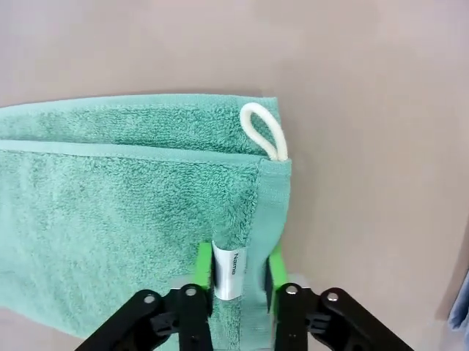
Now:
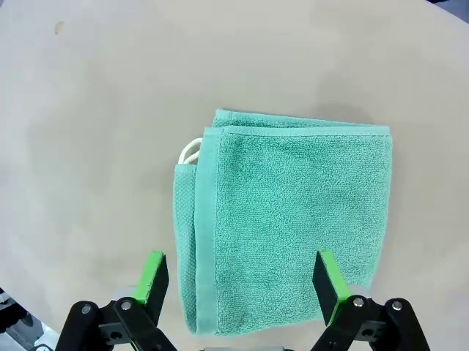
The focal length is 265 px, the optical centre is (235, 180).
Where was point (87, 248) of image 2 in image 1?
out of view
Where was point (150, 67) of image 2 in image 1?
out of view
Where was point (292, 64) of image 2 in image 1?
[46, 51]
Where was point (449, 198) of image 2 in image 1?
[312, 201]
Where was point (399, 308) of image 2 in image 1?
on the gripper
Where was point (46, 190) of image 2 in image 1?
out of view
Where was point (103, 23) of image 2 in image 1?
out of view
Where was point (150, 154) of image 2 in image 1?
out of view
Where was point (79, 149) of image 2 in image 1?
out of view
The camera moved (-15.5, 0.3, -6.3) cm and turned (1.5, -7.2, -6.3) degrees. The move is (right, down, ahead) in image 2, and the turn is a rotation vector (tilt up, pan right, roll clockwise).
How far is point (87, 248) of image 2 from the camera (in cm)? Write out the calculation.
Match in image 1: out of view, so can't triangulate
Estimated depth ≈ 29.5 cm
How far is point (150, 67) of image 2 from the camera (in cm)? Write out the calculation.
Match in image 1: out of view, so can't triangulate
Estimated depth ≈ 24.2 cm
